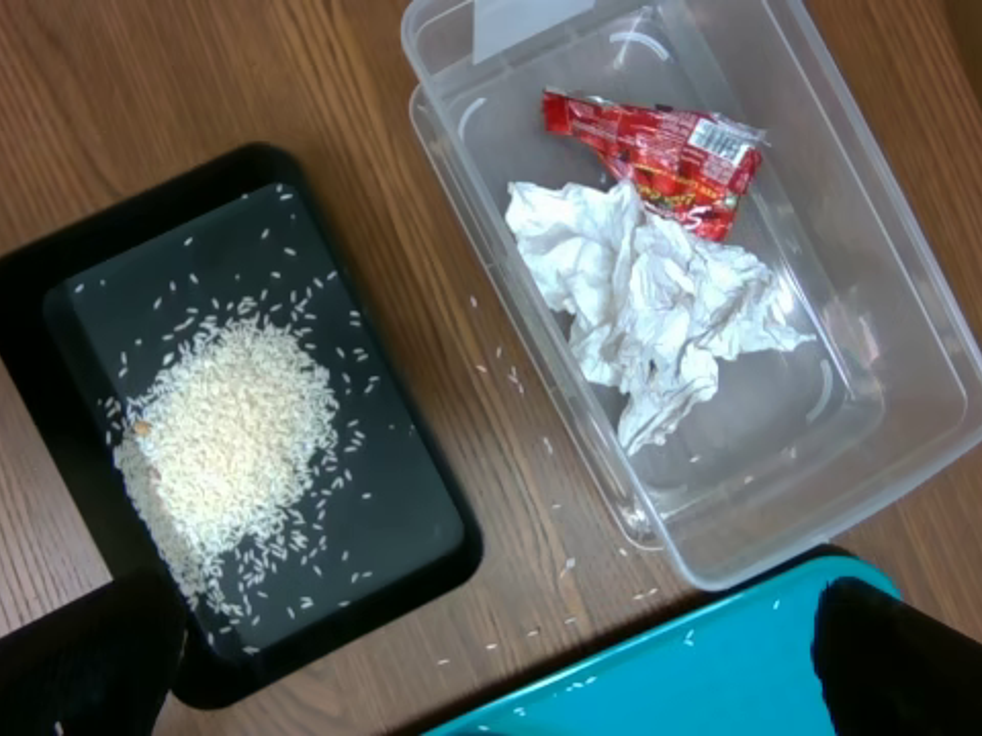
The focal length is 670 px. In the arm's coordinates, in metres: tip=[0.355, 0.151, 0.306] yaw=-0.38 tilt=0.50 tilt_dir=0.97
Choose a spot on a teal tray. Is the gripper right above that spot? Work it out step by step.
Teal tray: pixel (710, 675)
Going straight down, the gripper lands at: (440, 443)
Error right in the picture ≈ 0.170 m
Error up in the picture ≈ -0.145 m
Picture right, in the arm's axes = (cos(yaw), sin(yaw)) = (cos(-0.38), sin(-0.38)) = (0.929, -0.371)
Picture up, in the arm's axes = (-sin(yaw), cos(yaw)) = (0.371, 0.929)
Move = error right * picture right + error up * picture up = 0.170 * (0.929, -0.371) + (-0.145) * (0.371, 0.929) = (0.104, -0.198) m
Goal = tip + move = (0.355, 0.151) + (0.104, -0.198) = (0.459, -0.047) m
Length of the move = sqrt(0.104^2 + (-0.198)^2) = 0.224 m
Lined up (within 0.02 m)? 0.224 >= 0.02, so no
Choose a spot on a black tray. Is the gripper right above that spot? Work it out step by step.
Black tray: pixel (70, 295)
Going straight down, the gripper lands at: (440, 443)
Error right in the picture ≈ -0.218 m
Error up in the picture ≈ 0.086 m
Picture right, in the arm's axes = (cos(yaw), sin(yaw)) = (cos(-0.38), sin(-0.38)) = (0.929, -0.371)
Picture up, in the arm's axes = (-sin(yaw), cos(yaw)) = (0.371, 0.929)
Move = error right * picture right + error up * picture up = -0.218 * (0.929, -0.371) + 0.086 * (0.371, 0.929) = (-0.171, 0.161) m
Goal = tip + move = (0.355, 0.151) + (-0.171, 0.161) = (0.184, 0.312) m
Length of the move = sqrt((-0.171)^2 + 0.161^2) = 0.235 m
Lined up (within 0.02 m)? 0.235 >= 0.02, so no
